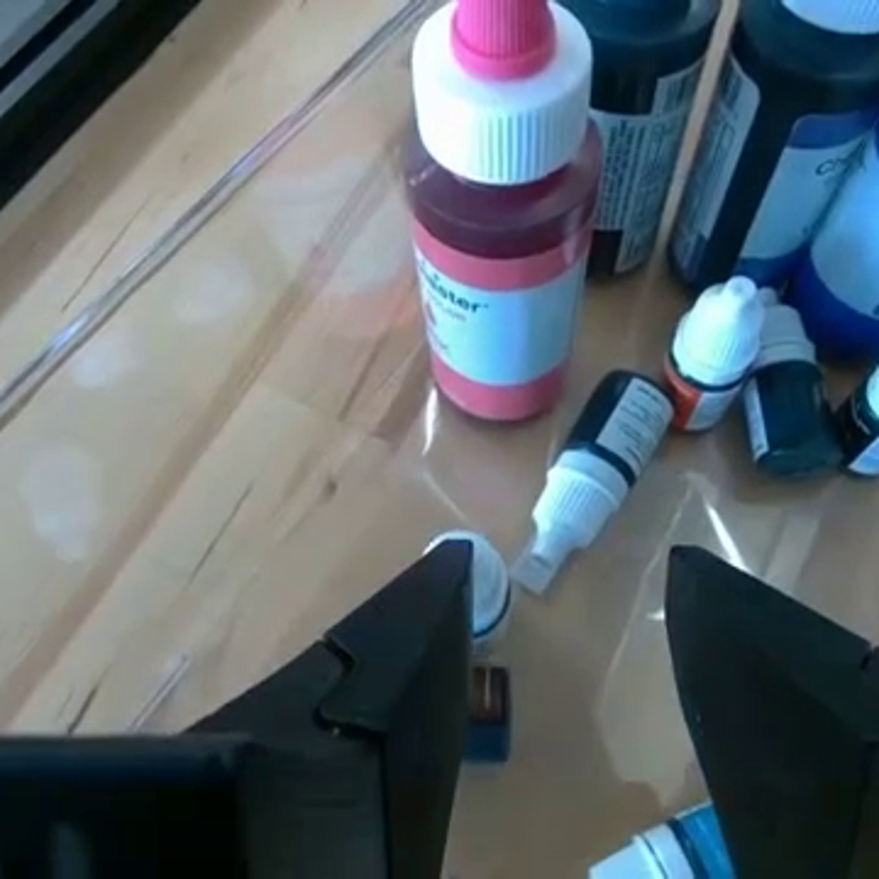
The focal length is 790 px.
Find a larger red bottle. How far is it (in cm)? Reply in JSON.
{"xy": [504, 145], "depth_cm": 11.7}
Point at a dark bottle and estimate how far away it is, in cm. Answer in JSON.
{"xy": [819, 50], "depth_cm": 13.9}
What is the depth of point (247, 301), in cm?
21.7
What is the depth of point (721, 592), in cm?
8.9
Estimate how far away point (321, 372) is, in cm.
20.8
